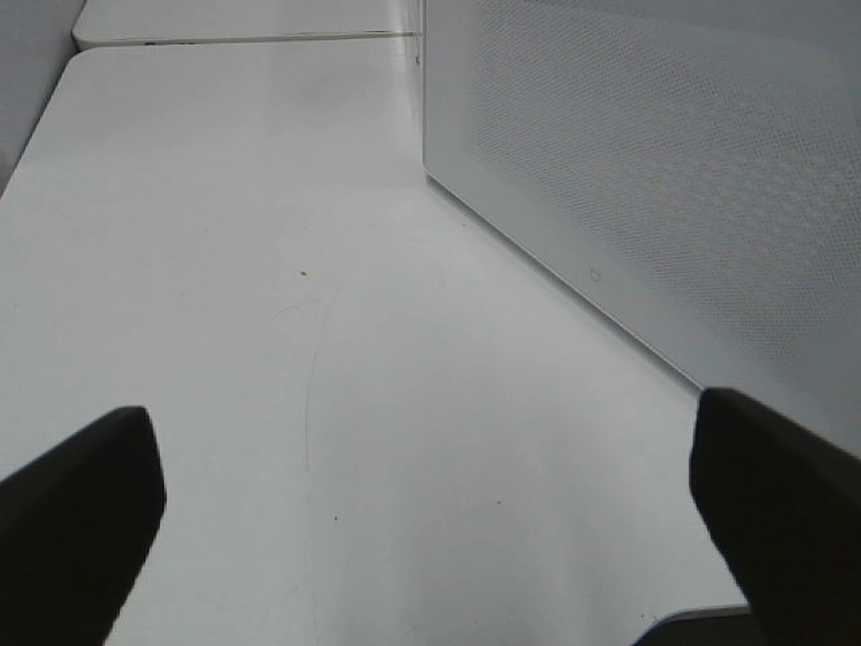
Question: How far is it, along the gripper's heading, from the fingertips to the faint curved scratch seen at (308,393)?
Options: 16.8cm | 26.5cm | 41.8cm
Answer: 26.5cm

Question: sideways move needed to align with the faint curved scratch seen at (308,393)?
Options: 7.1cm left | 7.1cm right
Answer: 7.1cm left

